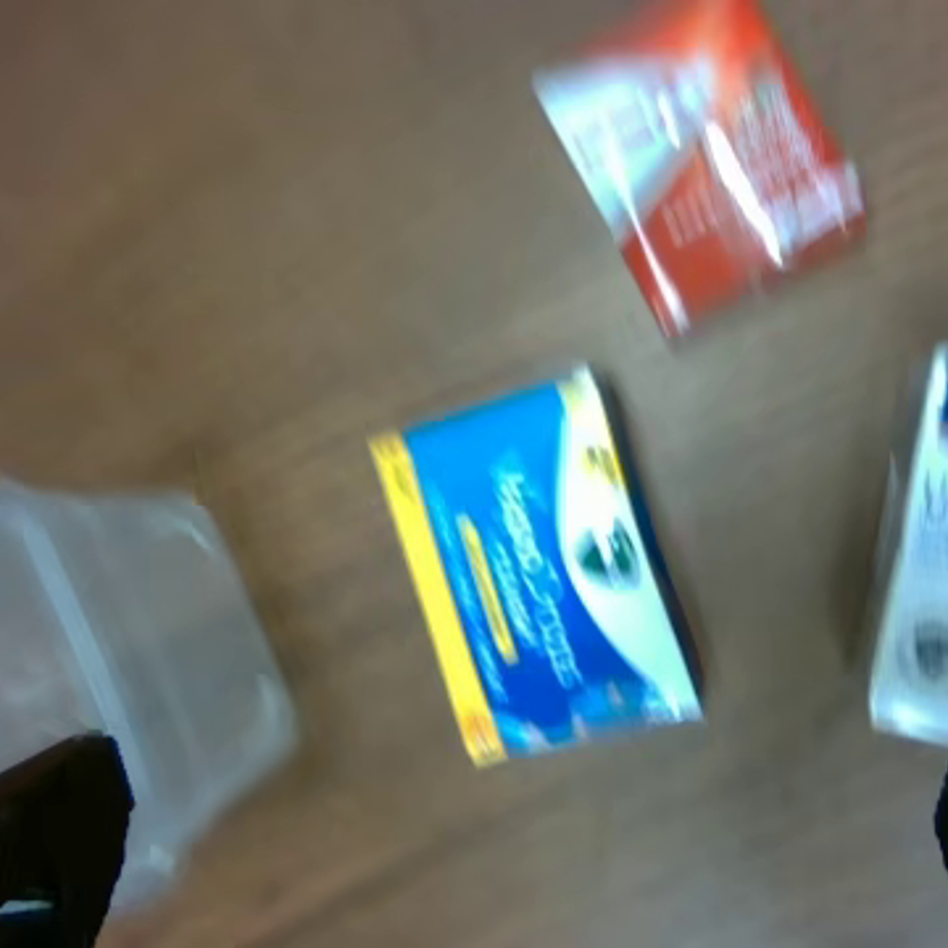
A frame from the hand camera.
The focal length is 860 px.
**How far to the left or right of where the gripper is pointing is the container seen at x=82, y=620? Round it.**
13cm left.

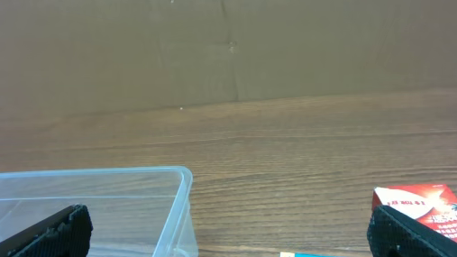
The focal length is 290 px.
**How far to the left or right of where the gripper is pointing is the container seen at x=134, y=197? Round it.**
10cm left.

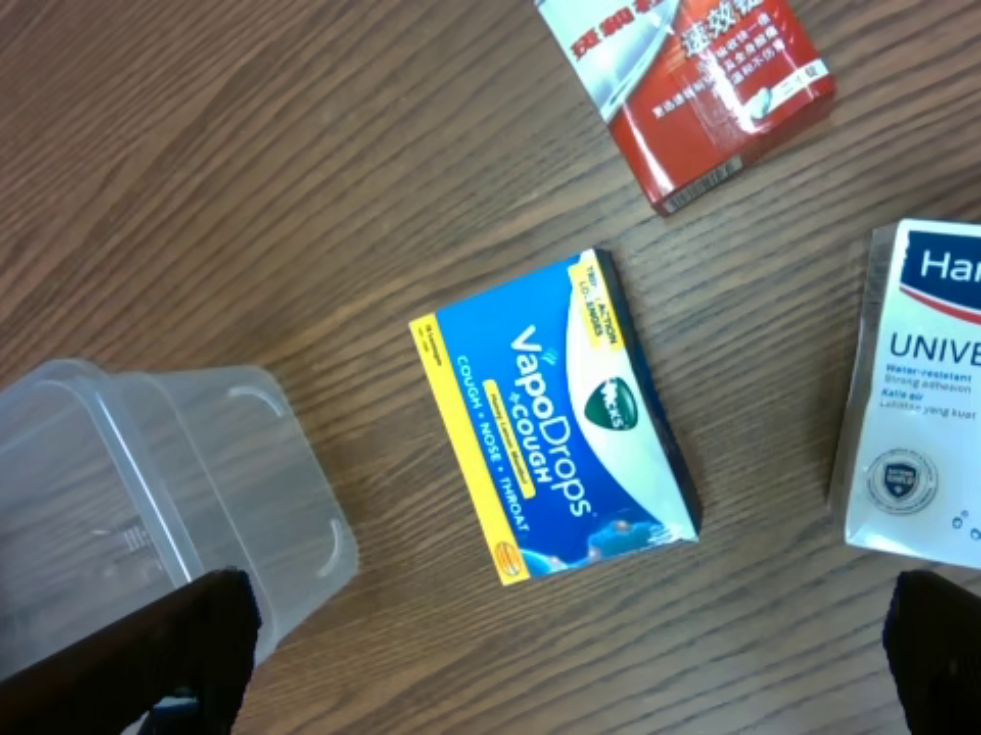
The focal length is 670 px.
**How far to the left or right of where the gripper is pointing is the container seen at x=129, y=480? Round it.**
14cm left.

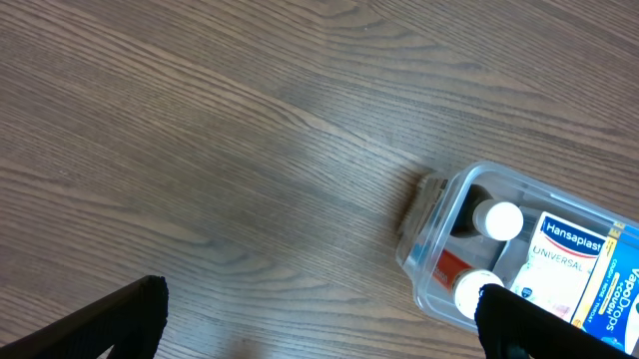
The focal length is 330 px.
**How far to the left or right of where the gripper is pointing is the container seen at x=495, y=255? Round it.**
20cm right.

